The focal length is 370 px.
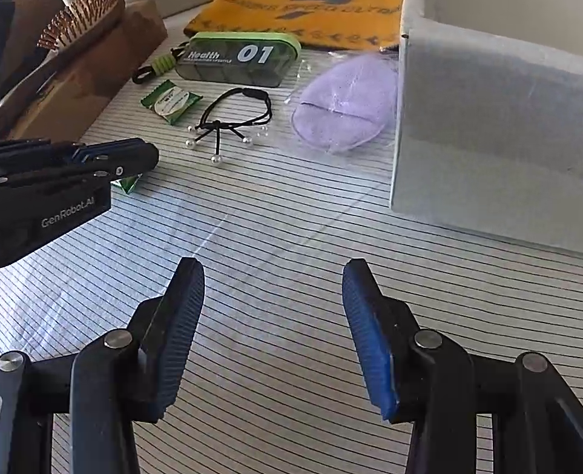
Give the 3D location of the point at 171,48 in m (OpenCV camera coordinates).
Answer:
(-0.123, -0.188, 0.331)

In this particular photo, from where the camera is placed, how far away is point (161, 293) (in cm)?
20.0

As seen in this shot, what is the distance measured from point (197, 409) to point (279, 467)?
4.8 centimetres

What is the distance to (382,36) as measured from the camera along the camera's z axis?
10.89 inches

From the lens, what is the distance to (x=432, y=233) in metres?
0.19

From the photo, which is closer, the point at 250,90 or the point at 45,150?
the point at 45,150

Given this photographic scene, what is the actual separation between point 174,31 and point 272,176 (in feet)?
0.83

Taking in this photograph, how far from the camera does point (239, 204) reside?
22.2 centimetres

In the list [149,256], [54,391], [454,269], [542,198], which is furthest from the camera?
[149,256]

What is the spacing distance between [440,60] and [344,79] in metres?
0.15

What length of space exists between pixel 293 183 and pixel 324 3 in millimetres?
218

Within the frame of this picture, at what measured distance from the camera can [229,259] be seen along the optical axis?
204mm

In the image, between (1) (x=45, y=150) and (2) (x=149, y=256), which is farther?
(2) (x=149, y=256)

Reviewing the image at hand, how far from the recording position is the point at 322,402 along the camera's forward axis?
15.9 centimetres

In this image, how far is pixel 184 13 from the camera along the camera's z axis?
15.00 inches

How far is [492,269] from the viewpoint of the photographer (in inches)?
6.82

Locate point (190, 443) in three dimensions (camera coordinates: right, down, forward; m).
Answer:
(-0.046, 0.101, 0.156)
